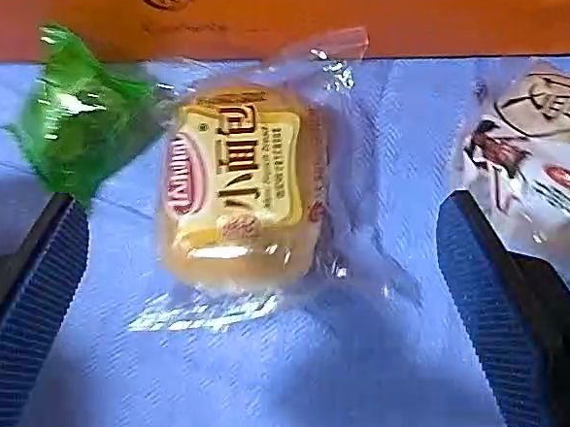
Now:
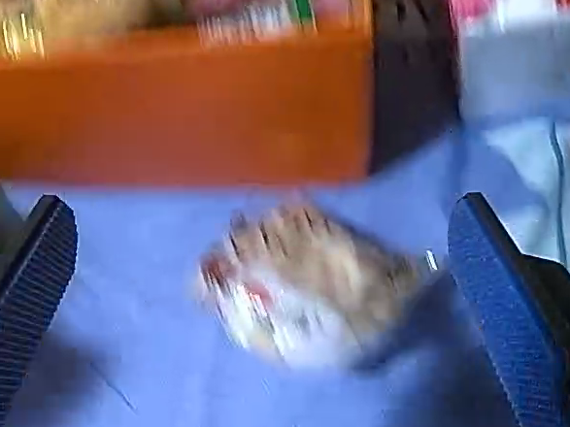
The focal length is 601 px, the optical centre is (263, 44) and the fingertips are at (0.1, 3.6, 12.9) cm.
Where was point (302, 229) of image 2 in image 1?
out of view
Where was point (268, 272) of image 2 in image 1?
[558, 143]
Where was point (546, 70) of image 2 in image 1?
out of view
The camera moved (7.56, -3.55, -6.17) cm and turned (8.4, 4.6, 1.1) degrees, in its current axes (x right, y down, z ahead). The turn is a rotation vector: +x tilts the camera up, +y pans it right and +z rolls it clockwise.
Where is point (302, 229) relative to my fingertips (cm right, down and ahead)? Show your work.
Same point in image 1: out of view, so can't triangulate
Estimated depth ≈ 24.6 cm
Right of the camera ≈ 1.6 cm
Down from the camera ≈ 7.8 cm
From the fingertips = (right, down, depth) - fingertips = (1.6, 7.8, 24.6) - (0.1, 3.6, 12.9) = (1.5, 4.2, 11.7) cm
Between the fingers? no
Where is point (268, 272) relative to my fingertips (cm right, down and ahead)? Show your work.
Same point in image 1: (558, 143)
Lens distortion: too large to triangulate
Estimated depth ≈ 21.9 cm
Right of the camera ≈ 0.2 cm
Down from the camera ≈ 8.8 cm
From the fingertips = (right, down, depth) - fingertips = (0.2, 8.8, 21.9) - (0.1, 3.6, 12.9) = (0.1, 5.2, 9.0) cm
Between the fingers? no
